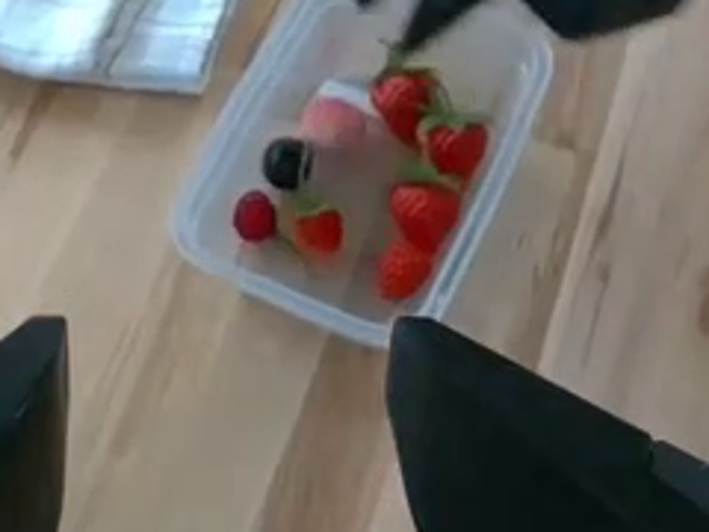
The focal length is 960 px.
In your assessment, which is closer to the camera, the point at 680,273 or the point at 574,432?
the point at 574,432

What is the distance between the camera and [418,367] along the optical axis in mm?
102

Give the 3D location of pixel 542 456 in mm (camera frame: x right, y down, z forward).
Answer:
(14, 14, 78)

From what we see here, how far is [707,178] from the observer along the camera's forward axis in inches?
19.14

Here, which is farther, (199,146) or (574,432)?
(199,146)

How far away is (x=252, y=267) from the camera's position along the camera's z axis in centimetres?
45.3

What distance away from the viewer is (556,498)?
77 millimetres

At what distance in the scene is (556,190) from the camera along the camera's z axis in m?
0.48

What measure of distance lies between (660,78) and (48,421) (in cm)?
47.1

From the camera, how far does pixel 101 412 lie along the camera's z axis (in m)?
0.42

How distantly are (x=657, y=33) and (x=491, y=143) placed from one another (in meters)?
0.11

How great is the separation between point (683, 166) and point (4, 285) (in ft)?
1.08

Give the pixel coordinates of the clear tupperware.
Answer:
[358,166]

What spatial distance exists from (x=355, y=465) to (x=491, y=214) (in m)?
0.13

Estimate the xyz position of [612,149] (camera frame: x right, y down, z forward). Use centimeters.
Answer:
(12.1, -5.7, 49.0)

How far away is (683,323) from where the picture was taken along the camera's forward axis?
1.489ft

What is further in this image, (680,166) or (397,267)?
(680,166)

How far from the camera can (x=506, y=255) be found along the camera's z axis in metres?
0.46
